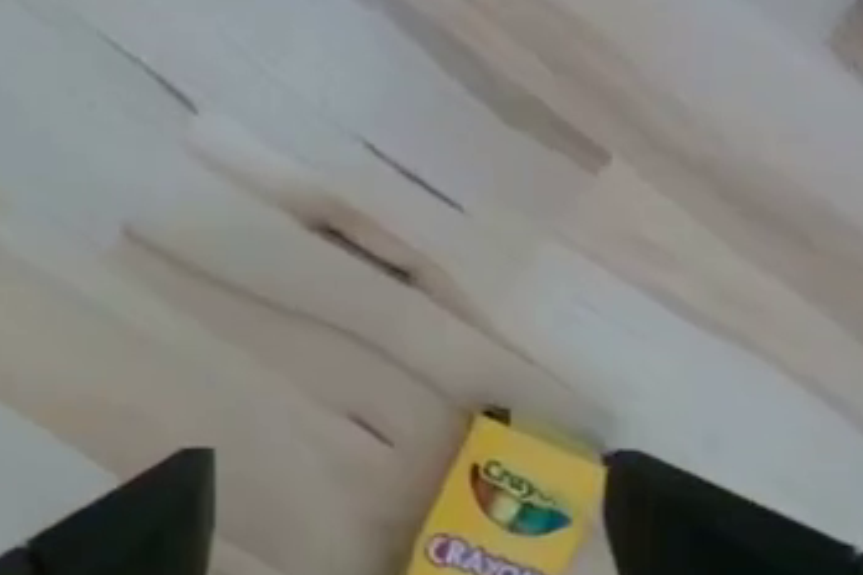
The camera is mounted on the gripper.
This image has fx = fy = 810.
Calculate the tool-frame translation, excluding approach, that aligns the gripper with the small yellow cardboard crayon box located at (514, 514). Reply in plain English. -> The alignment correction needed for the small yellow cardboard crayon box located at (514, 514) in the tool frame is 31 mm right and 49 mm down.
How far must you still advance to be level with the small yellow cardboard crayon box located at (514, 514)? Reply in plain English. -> The fingertips would draw even with the small yellow cardboard crayon box located at (514, 514) after a forward move of 69 mm.
